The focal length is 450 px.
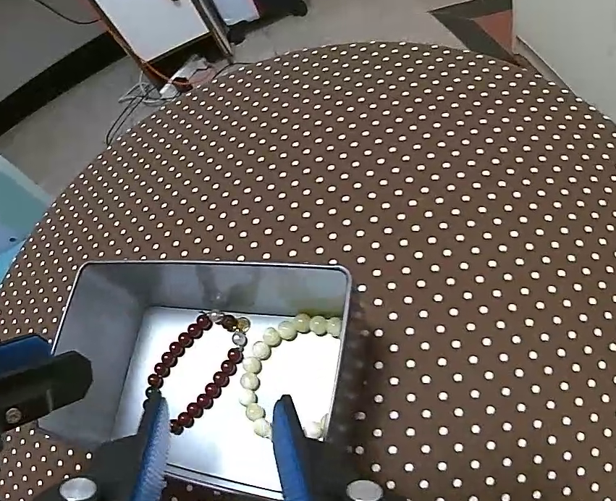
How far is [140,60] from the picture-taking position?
4.427ft

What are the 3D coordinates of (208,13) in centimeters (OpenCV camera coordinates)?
(-29.5, -80.9, 133.4)

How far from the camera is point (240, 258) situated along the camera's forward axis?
0.27 meters

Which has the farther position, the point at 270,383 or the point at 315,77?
the point at 315,77

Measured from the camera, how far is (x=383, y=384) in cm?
21.1

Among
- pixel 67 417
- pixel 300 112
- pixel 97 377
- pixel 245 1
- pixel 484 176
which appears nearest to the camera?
pixel 67 417

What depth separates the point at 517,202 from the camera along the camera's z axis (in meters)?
0.24

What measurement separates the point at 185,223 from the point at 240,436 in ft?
0.48

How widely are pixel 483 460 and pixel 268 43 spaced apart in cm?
158.3

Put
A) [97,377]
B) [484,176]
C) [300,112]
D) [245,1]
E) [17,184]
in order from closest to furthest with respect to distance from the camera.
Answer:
1. [97,377]
2. [484,176]
3. [300,112]
4. [17,184]
5. [245,1]

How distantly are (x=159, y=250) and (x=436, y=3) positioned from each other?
5.145 feet

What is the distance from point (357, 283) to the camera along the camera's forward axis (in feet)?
0.79

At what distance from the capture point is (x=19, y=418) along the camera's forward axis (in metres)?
0.10

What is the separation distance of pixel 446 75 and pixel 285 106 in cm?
12.1

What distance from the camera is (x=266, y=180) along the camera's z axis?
0.949 feet

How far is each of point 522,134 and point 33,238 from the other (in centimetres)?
38.3

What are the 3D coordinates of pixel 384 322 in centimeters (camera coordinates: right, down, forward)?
(4.0, 3.6, 22.7)

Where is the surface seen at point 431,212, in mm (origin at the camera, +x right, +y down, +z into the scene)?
(72, -22, 250)

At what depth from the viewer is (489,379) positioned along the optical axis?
20.0cm

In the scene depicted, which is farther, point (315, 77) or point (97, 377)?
point (315, 77)

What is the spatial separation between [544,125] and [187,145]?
0.847 feet

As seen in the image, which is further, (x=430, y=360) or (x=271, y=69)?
(x=271, y=69)

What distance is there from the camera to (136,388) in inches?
9.30
